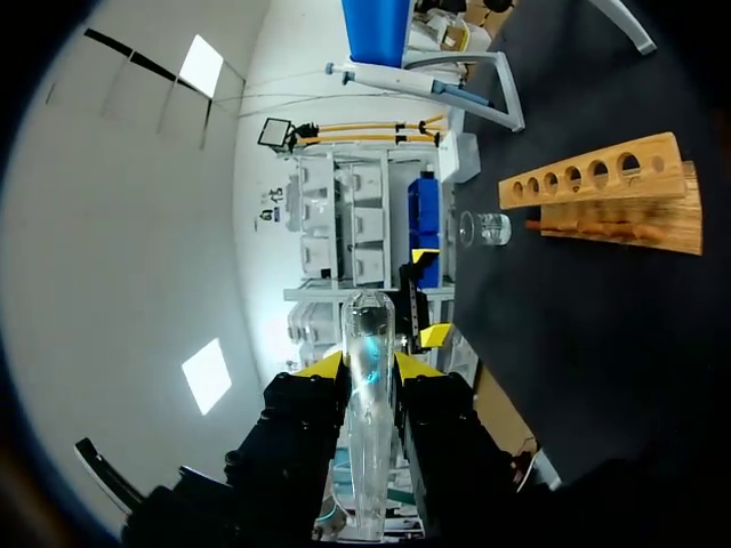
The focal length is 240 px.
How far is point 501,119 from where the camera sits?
283 millimetres

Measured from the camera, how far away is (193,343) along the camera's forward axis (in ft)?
5.52

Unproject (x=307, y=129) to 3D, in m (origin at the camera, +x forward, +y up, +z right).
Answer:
(1.718, 1.135, -0.519)

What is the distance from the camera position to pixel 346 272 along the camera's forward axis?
233.9 cm

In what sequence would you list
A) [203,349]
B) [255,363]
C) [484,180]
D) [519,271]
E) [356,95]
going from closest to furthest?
[519,271] < [484,180] < [203,349] < [356,95] < [255,363]

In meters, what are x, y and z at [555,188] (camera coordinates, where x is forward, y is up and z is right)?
(0.162, 0.070, 0.167)

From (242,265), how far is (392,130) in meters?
2.16

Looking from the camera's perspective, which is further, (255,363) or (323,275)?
(255,363)

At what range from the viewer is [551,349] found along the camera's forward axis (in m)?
0.26

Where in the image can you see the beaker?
(486, 228)

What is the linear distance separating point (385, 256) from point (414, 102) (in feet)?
5.59

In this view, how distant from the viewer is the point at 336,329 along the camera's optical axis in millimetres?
2002

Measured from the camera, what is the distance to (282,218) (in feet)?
7.80

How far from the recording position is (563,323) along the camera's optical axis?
23.4cm

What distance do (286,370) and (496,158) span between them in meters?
3.06

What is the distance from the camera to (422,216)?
1710mm

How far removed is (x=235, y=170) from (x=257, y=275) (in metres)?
1.25

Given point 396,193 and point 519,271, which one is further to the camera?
point 396,193
